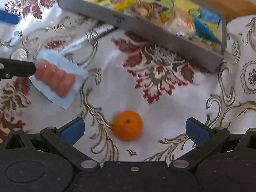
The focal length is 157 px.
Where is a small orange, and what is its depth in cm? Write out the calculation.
Location: (127, 124)
Edges: (113, 121), (142, 130)
Apparent size = √((142 − 113)² + (130 − 121)²) = 30 px
Physical size ≈ 3.7 cm
Distance = focal length × physical size ÷ apparent size = 157 × 3.7 ÷ 30 = 19.4 cm
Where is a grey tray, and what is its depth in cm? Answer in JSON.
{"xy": [139, 26], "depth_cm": 24.3}
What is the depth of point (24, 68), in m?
0.144
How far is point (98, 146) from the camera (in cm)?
16.8
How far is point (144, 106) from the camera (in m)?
0.210
